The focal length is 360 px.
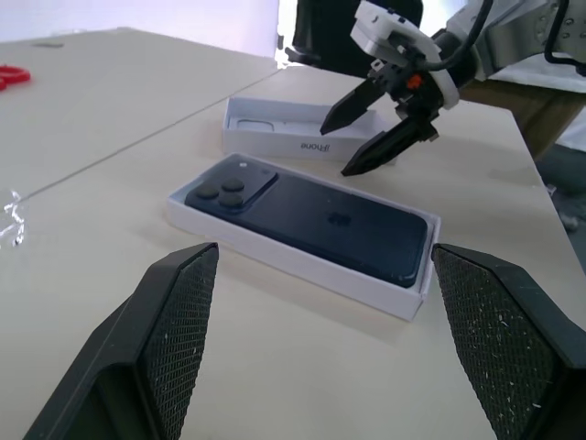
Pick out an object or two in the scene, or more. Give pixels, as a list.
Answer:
- white shell (276,138)

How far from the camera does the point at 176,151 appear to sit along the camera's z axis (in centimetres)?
34.7

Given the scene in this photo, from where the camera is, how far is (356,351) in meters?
0.190

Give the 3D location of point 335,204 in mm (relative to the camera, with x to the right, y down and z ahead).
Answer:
(29, -12, 253)

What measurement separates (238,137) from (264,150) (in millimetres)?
29

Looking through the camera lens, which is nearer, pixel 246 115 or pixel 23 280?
pixel 23 280

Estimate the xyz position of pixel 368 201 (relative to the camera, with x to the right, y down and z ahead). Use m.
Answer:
(0.055, -0.015, 0.265)

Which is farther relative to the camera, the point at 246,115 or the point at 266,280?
the point at 246,115

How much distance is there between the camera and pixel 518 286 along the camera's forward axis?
71 mm

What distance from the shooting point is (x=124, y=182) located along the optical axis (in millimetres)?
292

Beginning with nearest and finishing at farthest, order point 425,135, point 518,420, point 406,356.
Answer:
point 518,420 < point 406,356 < point 425,135

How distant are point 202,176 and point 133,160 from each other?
0.337ft

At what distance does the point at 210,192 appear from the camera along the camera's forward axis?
0.787 ft

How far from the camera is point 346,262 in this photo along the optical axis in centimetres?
20.6

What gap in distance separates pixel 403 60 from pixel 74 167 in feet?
0.931

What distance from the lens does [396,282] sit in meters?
0.198

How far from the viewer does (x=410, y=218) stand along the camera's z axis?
251mm

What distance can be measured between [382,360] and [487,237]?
6.62 inches
